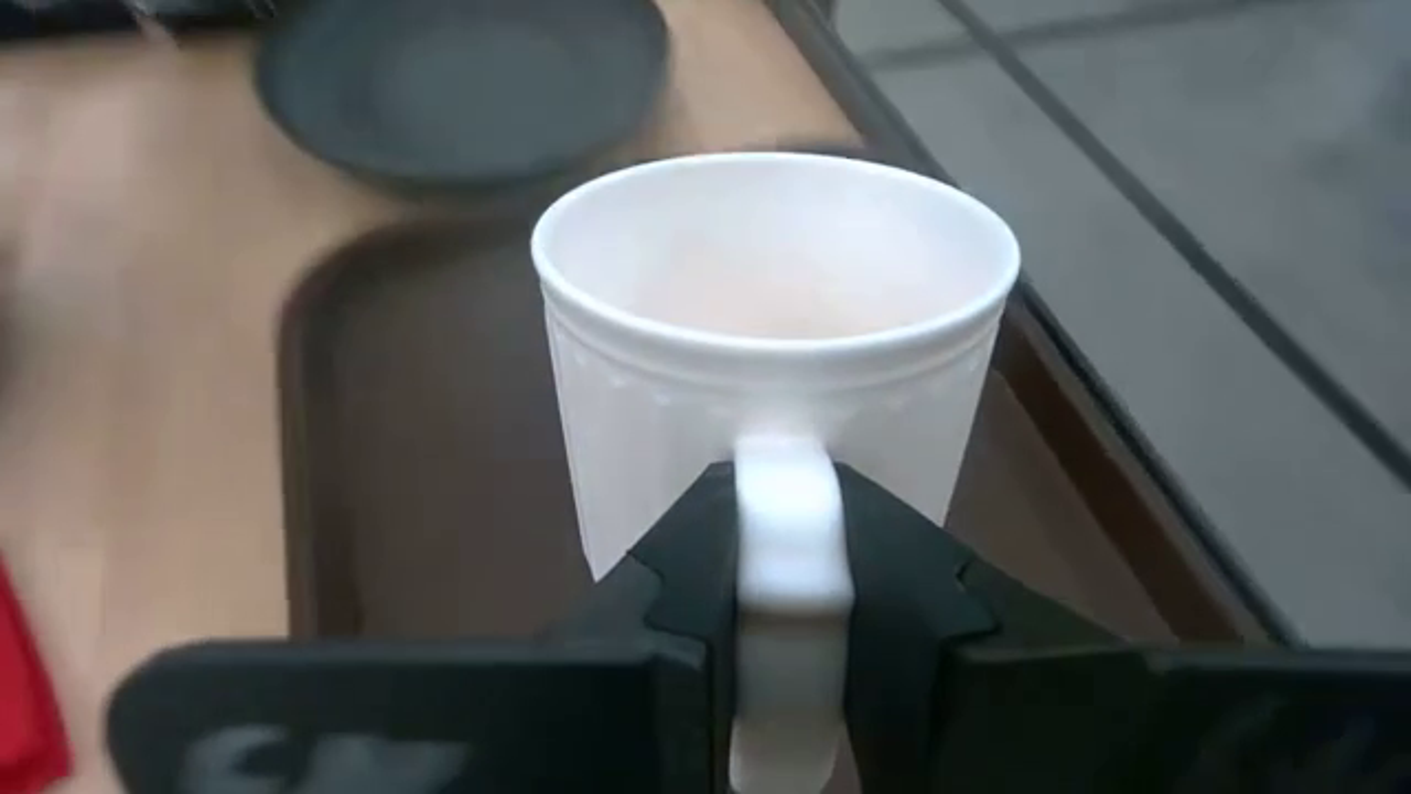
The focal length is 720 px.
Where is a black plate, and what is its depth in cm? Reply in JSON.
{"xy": [453, 95], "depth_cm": 46.8}
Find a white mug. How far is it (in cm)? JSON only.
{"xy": [777, 285], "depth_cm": 17.3}
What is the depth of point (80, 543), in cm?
29.3
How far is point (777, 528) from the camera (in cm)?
9.0
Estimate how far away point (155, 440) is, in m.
0.321
